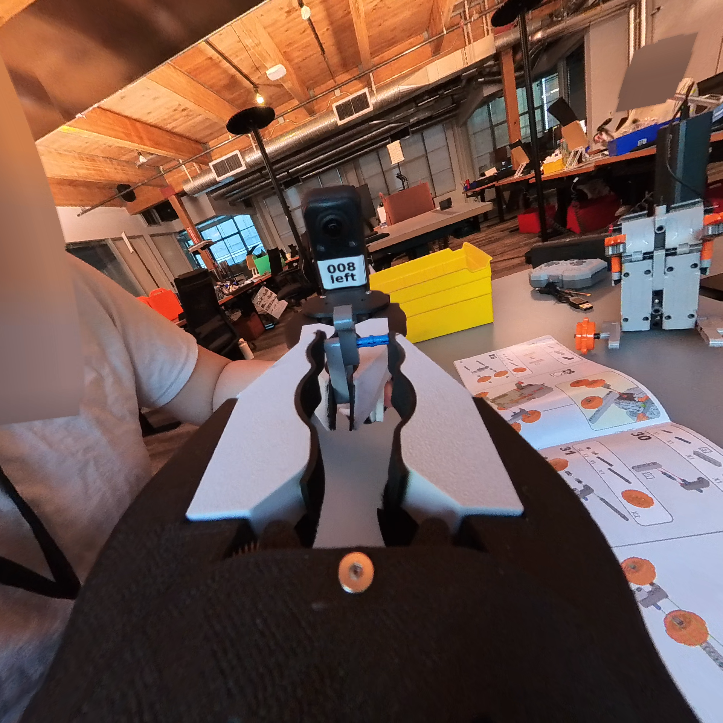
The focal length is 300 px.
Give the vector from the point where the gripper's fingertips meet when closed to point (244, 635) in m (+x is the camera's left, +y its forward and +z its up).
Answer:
(0.015, -0.110, -0.052)

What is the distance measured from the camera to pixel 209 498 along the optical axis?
6.6cm

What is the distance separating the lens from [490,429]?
0.271 feet

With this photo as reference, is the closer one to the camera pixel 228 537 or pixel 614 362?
pixel 228 537

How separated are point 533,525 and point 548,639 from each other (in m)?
0.02

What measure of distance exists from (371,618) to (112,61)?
3.72m

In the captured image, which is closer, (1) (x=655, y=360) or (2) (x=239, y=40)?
(1) (x=655, y=360)

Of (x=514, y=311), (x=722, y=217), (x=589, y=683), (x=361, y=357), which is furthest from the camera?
(x=514, y=311)

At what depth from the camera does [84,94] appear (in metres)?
2.40

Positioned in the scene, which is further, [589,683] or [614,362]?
[614,362]

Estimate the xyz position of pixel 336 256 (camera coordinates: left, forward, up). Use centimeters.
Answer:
(2.1, 24.9, 8.6)

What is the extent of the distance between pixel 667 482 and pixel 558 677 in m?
0.22

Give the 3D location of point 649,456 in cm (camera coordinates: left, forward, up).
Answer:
(-19.6, 20.6, -6.4)

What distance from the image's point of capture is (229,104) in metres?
4.87

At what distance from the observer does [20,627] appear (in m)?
0.21

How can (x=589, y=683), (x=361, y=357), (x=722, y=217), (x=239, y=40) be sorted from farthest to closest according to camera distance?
1. (x=239, y=40)
2. (x=722, y=217)
3. (x=361, y=357)
4. (x=589, y=683)

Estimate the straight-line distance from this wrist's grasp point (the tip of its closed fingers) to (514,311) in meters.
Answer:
0.43

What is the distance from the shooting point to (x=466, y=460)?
0.242 feet

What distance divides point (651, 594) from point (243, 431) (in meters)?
0.21

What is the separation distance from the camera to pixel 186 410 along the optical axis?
0.42 m

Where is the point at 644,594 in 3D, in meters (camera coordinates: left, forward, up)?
(-0.141, 0.151, -0.116)

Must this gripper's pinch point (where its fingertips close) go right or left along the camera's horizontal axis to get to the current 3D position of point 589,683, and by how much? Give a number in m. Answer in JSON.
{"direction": "right", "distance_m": 0.031}

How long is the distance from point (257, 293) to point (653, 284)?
415.8cm

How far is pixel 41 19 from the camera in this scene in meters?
2.17

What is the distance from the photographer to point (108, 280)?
35.3cm

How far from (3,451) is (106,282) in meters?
0.20

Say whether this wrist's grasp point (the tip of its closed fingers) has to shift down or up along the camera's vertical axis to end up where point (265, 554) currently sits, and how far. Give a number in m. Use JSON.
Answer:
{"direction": "down", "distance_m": 0.047}
